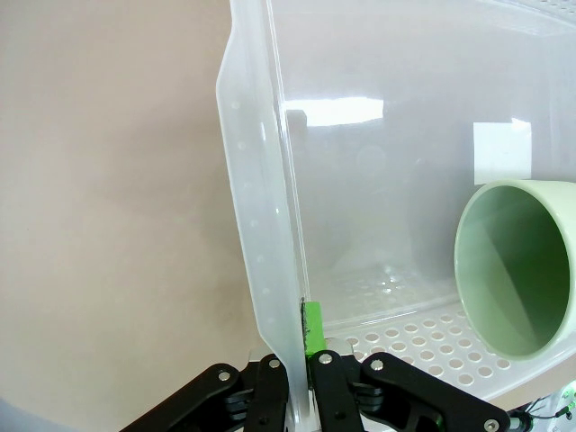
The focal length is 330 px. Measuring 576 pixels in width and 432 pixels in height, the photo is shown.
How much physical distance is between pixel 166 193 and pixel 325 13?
0.137m

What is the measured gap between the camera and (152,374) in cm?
21.9

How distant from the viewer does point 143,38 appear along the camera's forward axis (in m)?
0.156

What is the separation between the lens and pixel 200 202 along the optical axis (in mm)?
182

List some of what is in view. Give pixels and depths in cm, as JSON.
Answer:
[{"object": "mint cup", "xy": [522, 265], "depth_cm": 17.9}]

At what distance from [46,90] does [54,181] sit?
0.063m

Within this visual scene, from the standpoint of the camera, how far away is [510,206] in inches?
6.57

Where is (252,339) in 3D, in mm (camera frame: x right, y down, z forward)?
(-23, 78, 204)

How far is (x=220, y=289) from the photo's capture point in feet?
0.647

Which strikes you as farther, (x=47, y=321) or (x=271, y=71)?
(x=47, y=321)

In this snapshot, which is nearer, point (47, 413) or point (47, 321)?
point (47, 321)

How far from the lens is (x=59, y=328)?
211mm

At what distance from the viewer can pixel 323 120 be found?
171mm

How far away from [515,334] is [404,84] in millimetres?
159

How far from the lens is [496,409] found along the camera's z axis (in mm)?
64

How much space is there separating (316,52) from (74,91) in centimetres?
15.1

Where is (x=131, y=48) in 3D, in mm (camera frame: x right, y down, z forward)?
(-91, -101, 158)

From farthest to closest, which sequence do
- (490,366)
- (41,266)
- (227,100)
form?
(41,266) → (490,366) → (227,100)
